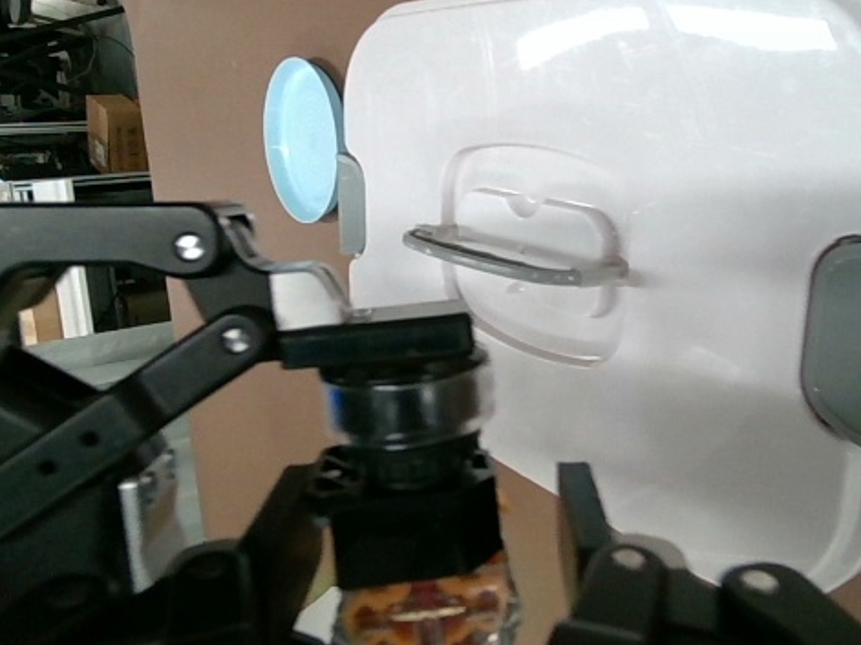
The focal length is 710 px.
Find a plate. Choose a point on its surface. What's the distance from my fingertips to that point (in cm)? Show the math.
Where the fingertips would meet: pixel (438, 496), depth ~ 16.4 cm
Plate: pixel (304, 108), depth ~ 80.2 cm
Ahead = object depth - fingertip depth = 80.2 - 16.4 = 63.8 cm
Right of the fingertips ~ -19.4 cm
Down from the fingertips ~ -20.7 cm
Distance = sqrt(ahead**2 + right**2 + down**2) = sqrt(63.8**2 + (-19.4)**2 + (-20.7)**2) = 69.8 cm
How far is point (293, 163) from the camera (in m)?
0.84
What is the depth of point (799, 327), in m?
0.23
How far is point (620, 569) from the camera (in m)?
0.11
